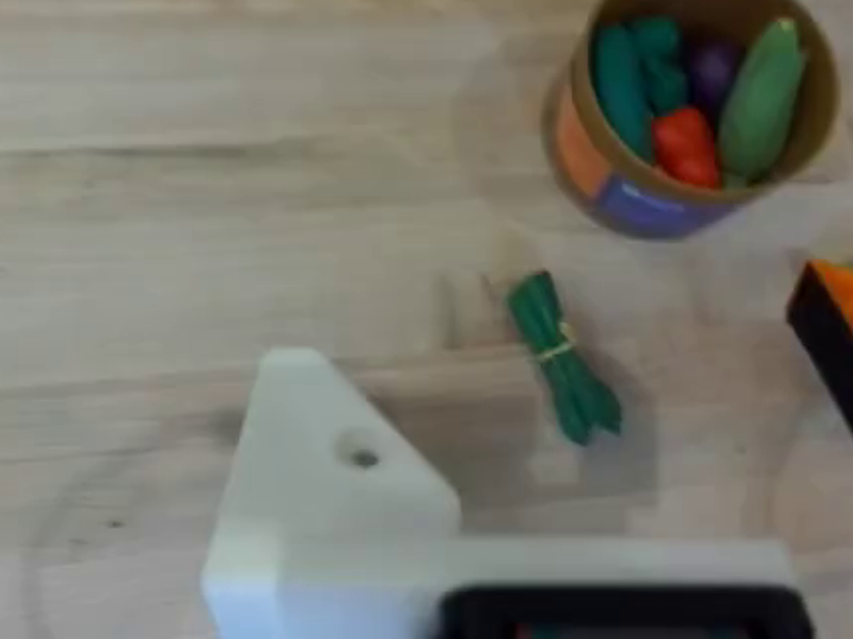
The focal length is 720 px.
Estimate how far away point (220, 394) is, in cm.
39.7
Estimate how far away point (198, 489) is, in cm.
37.7
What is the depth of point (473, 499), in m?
0.393
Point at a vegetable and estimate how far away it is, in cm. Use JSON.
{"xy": [563, 353], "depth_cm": 42.1}
